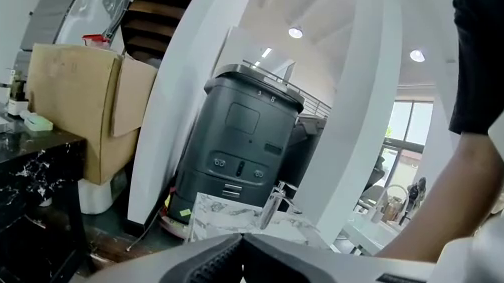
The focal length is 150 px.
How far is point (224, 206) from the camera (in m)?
0.47
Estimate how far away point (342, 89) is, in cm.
68.0
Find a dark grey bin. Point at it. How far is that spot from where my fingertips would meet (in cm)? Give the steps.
Where the fingertips would meet: pixel (250, 229), depth ≈ 11.0 cm
Dark grey bin: pixel (242, 141), depth ≈ 76.8 cm
Ahead = object depth − fingertip depth = 76.8 − 11.0 = 65.8 cm
Right of the fingertips ≈ 0.3 cm
Down from the fingertips ≈ -14.8 cm
Straight-line distance = √(ahead² + right² + down²) = √(65.8² + 0.3² + (-14.8)²) = 67.4 cm
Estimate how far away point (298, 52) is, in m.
4.33
